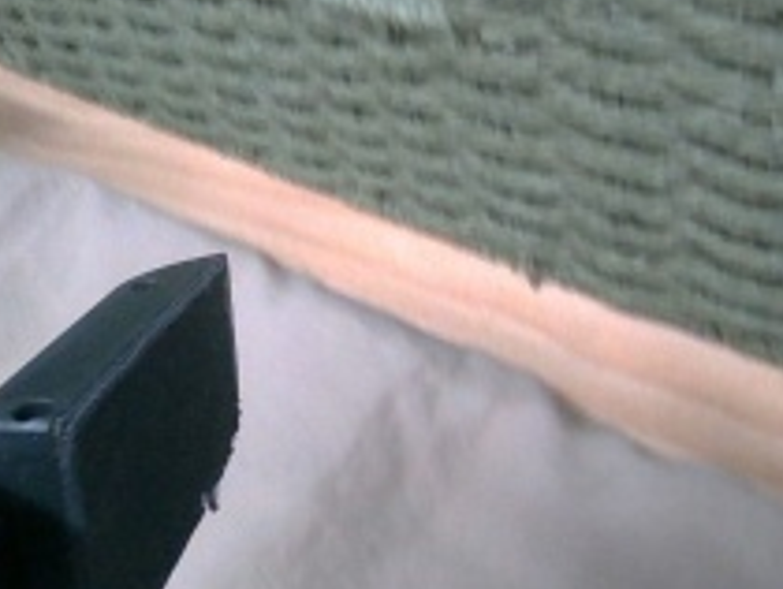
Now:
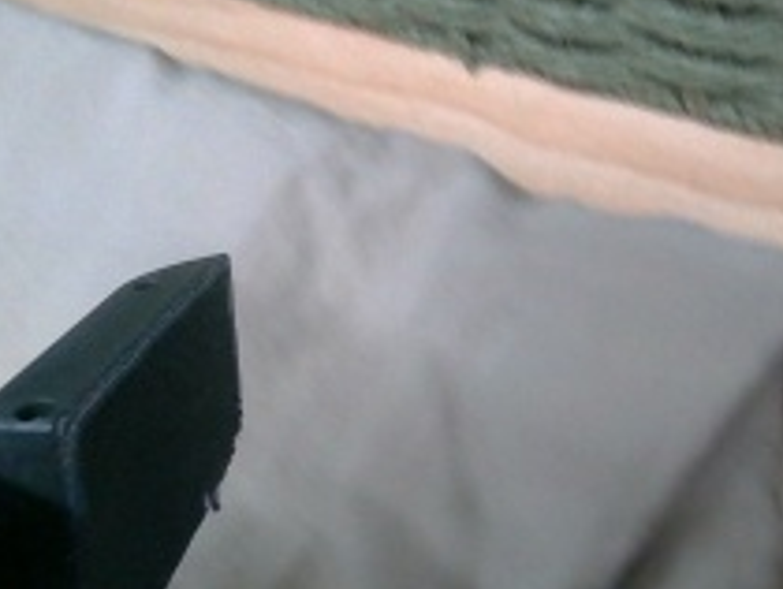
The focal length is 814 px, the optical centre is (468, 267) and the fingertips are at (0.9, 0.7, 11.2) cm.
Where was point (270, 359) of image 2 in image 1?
[364, 560]
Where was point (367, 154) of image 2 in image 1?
[447, 372]
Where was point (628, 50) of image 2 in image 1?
[677, 269]
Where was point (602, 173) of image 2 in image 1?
[648, 393]
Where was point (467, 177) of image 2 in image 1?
[532, 398]
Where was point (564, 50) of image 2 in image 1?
[618, 277]
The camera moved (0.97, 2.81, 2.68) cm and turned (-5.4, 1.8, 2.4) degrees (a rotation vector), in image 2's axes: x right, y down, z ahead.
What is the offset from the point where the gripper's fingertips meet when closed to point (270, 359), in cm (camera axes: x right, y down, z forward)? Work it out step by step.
In image 1: (364, 560)
Lens distortion: small
With the camera's turn undone = (364, 560) rotated by (5.4, -1.8, -2.4) degrees = (352, 481)
Shift in y = 481 − 359 = 122 px
Pixels from centre = 481 − 267 = 214 px
Depth = (focal length × move down − pixels from centre × move ahead) / shift = (814 × 2.81 − 214 × 2.68) / 122 = (2287.34 − 573.52) / 122 = 1713.82 / 122 = 14.0 cm
Right of the camera = (x − centre x) × depth / focal length = (270 − 468) × 14.0 / 814 = -3.4 cm
Down from the camera = (y − centre y) × depth / focal length = (359 − 267) × 14.0 / 814 = 1.6 cm
Offset = (right, down, depth) − fingertips = (-3.4, 1.6, 14.0) − (0.9, 0.7, 11.2) = (-4.3, 0.9, 2.8) cm
Would closing now pinch that exact spot? no
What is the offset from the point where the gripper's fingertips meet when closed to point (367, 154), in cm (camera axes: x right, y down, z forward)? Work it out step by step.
In image 1: (447, 372)
Lens distortion: small
With the camera's turn undone = (447, 372) rotated by (5.4, -1.8, -2.4) degrees = (424, 296)
Shift in y = 296 − 154 = 142 px
Pixels from centre = 296 − 267 = 29 px
Depth = (focal length × move down − pixels from centre × move ahead) / shift = (814 × 2.81 − 29 × 2.68) / 142 = (2287.34 − 77.72) / 142 = 2209.62 / 142 = 15.6 cm
Right of the camera = (x − centre x) × depth / focal length = (367 − 468) × 15.6 / 814 = -1.9 cm
Down from the camera = (y − centre y) × depth / focal length = (154 − 267) × 15.6 / 814 = -2.2 cm
Offset = (right, down, depth) − fingertips = (-1.9, -2.2, 15.6) − (0.9, 0.7, 11.2) = (-2.8, -2.9, 4.4) cm
Would closing now pinch that exact spot? no
